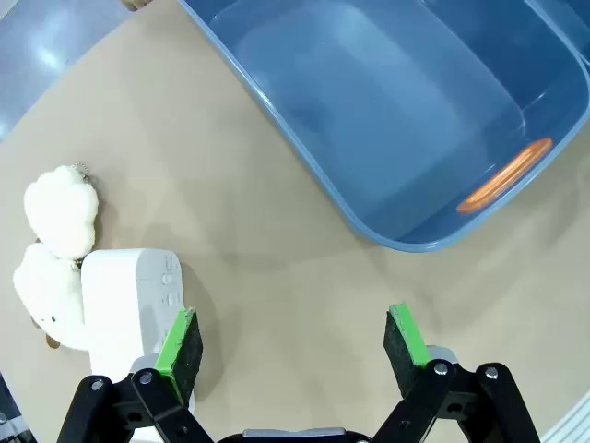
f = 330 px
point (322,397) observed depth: 232 millimetres
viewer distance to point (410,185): 234 millimetres
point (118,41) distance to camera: 290 millimetres
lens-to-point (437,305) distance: 231 millimetres
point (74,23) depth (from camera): 1389 millimetres
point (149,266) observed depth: 201 millimetres
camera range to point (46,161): 285 millimetres
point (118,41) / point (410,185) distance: 331 millimetres
